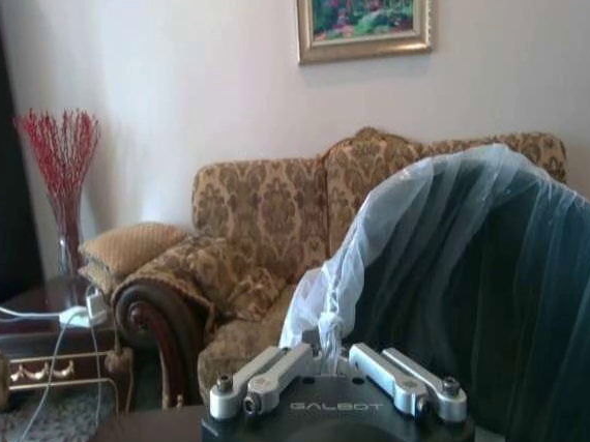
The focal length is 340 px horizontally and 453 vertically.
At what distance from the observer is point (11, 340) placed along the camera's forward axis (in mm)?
1448

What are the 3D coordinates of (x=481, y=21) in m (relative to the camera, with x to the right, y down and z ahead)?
(1.120, -0.898, 1.970)

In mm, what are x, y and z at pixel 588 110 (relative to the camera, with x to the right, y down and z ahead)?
(1789, -506, 1973)

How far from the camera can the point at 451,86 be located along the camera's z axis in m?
2.017

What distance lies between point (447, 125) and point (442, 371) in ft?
6.712

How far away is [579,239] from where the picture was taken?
212mm

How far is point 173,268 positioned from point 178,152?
91.4 centimetres

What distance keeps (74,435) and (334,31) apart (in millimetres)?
2132

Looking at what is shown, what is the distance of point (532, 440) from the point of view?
0.231 meters

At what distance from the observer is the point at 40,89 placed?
7.137ft

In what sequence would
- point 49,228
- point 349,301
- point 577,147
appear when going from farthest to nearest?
point 49,228, point 577,147, point 349,301

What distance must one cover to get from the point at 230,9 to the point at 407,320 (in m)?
2.128

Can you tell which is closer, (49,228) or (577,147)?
(577,147)

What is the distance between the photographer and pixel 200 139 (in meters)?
2.147

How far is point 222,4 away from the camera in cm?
205.4

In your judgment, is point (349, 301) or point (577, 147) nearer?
point (349, 301)

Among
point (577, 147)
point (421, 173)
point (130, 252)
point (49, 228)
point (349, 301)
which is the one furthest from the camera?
point (49, 228)

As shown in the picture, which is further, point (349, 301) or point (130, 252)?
point (130, 252)

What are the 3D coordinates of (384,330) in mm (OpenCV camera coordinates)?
(64, 59, 238)

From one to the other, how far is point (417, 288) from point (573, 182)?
2422 mm

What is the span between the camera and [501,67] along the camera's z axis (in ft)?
6.518

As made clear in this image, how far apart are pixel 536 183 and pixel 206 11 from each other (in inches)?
85.84

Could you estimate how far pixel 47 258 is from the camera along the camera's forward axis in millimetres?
2308
